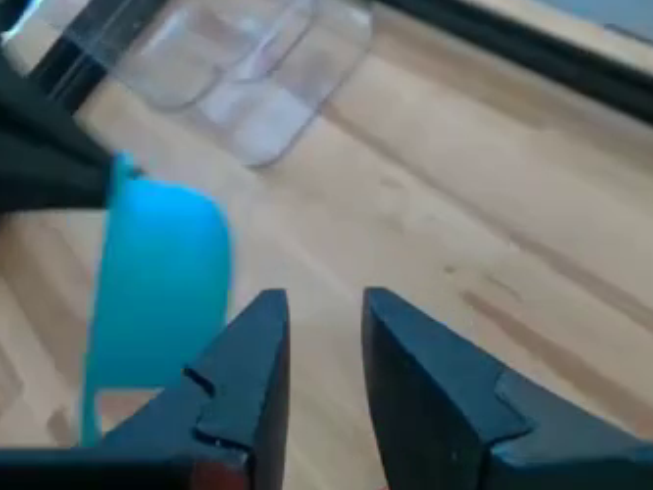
Checking: how far is the surface at (367, 153) from my camera right now? Roughly is fine. Reply in plain English.
Roughly 44cm.
Estimate, in the real 3D scene, the distance from the surface at (367, 153) to the surface at (504, 236). Roughly is fine. Reply in plain English.
About 11cm, straight-line.
Find the depth of the surface at (487, 187). Roughly is fine. Reply in plain English.
The surface at (487, 187) sits about 40cm away.
Please report the distance between the lens and the surface at (128, 36). Roughly is fine. Reply in plain English.
Depth: 59cm.
Estimate depth: the surface at (504, 236). Roughly is fine. Reply in plain English.
Its depth is about 38cm.
How far does the camera sit from the surface at (330, 191)? Roughly is fine. Reply in plain English.
Roughly 44cm from the viewpoint.
distance camera the surface at (418, 432)
Roughly is fine. Reply in plain English.
About 8cm.
Distance of the surface at (418, 432) relative to the surface at (330, 191)? Roughly is fine. Reply in plain English.
roughly 37cm
